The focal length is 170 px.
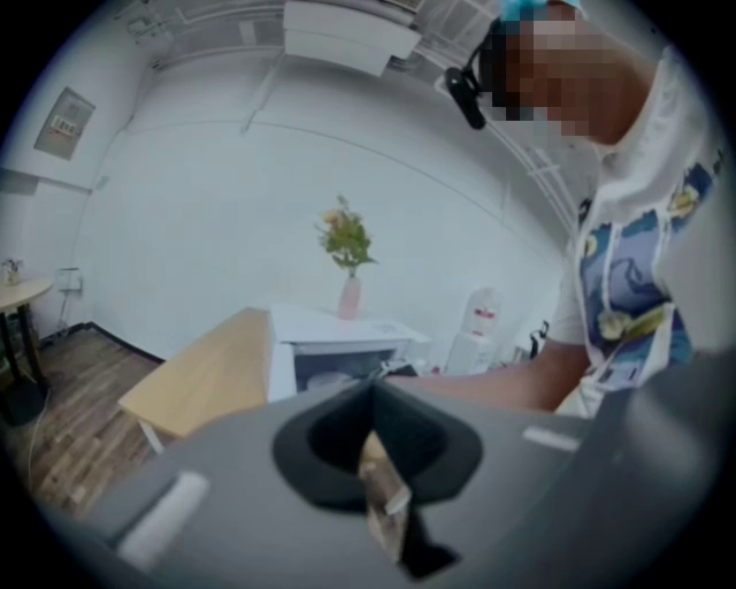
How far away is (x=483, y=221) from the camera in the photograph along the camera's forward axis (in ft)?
4.928

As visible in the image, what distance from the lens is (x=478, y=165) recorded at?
4.648 ft

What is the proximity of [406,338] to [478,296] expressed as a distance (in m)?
1.401

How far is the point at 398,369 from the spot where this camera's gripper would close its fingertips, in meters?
0.282

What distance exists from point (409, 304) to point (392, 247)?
0.469m

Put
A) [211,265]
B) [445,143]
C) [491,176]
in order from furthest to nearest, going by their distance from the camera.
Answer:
1. [491,176]
2. [445,143]
3. [211,265]

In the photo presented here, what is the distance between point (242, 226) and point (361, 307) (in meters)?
1.022

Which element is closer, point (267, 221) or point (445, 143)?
point (267, 221)

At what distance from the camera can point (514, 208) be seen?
1635mm

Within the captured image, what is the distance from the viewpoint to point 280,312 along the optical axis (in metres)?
0.415

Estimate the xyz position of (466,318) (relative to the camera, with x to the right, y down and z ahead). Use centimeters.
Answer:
(93.8, 22.4, 156.0)

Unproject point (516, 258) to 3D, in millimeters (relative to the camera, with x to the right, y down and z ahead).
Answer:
(1796, -454, 1729)

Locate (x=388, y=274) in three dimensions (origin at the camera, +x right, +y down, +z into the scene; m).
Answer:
(0.135, -0.157, 1.292)

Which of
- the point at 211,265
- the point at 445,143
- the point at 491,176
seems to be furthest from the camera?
the point at 491,176

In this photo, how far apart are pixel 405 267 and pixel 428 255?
0.774 ft

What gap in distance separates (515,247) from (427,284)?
140.9cm

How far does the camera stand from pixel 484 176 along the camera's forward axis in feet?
4.763

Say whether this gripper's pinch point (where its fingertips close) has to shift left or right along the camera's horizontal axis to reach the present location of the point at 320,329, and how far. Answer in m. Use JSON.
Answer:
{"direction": "left", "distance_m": 0.117}

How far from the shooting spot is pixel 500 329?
5.881 feet

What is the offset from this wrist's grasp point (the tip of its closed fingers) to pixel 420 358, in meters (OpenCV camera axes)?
(0.139, 0.132, 0.370)

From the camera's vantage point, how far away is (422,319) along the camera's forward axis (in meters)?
1.437

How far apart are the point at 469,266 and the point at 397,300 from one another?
82.0cm

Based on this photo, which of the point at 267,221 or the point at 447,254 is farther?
the point at 447,254

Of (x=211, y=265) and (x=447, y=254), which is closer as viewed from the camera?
(x=211, y=265)

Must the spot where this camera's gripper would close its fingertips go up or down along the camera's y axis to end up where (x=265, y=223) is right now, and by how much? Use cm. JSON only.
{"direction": "up", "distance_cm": 53.4}

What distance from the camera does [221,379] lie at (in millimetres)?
399

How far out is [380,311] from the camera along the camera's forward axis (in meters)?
1.315
